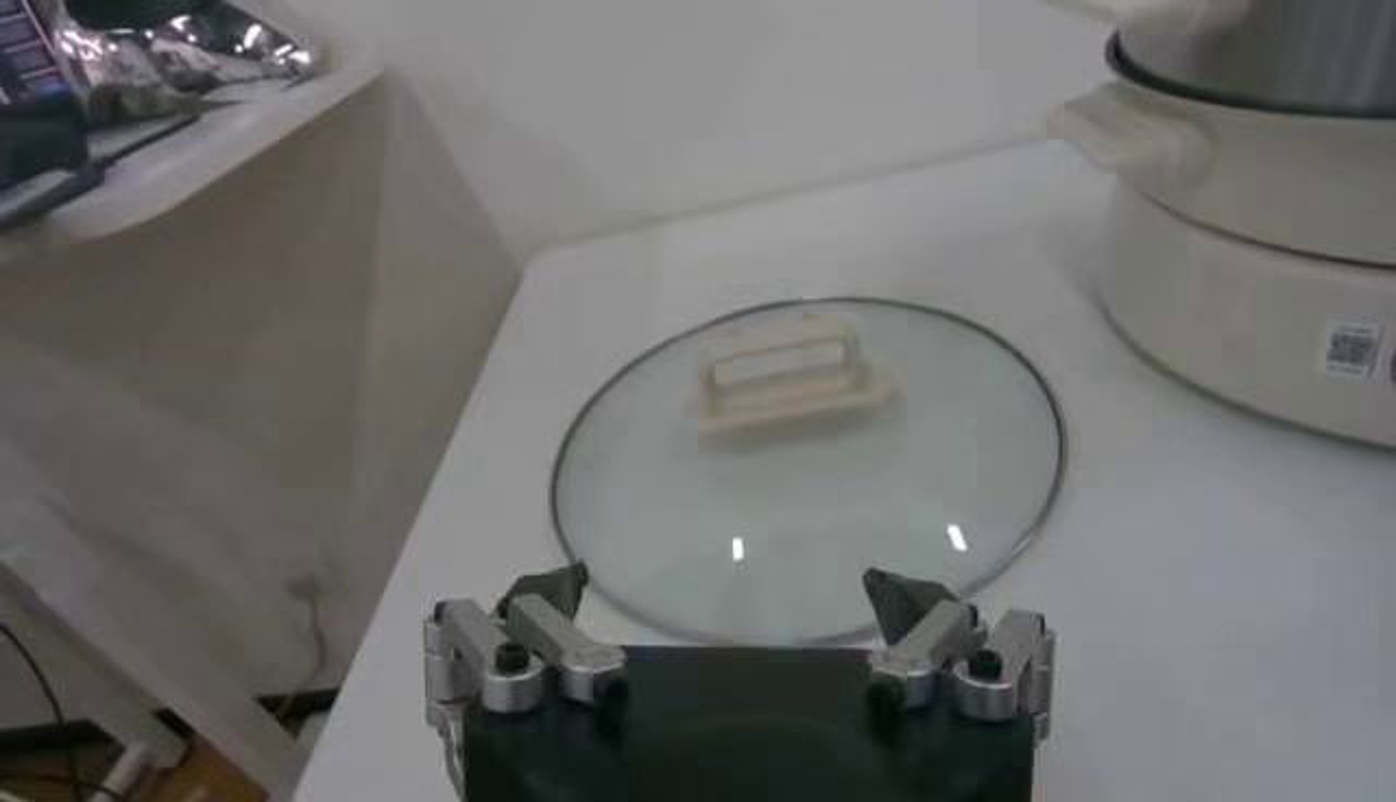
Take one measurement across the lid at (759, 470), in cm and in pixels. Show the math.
Real size ~ 27.3 cm
Opposite edges: (555, 470), (1058, 470)
Apparent size = 1058 - 555 = 503 px
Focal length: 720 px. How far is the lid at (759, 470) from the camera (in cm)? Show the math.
Depth = focal length * real size / apparent size = 720 * 27.3 / 503 = 39.1 cm
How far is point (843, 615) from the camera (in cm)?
30.9
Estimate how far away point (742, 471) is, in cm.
39.3
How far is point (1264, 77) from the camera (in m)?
0.268
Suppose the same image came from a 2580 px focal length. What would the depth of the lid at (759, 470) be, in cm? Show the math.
Depth = focal length * real size / apparent size = 2580 * 27.3 / 503 = 140.0 cm
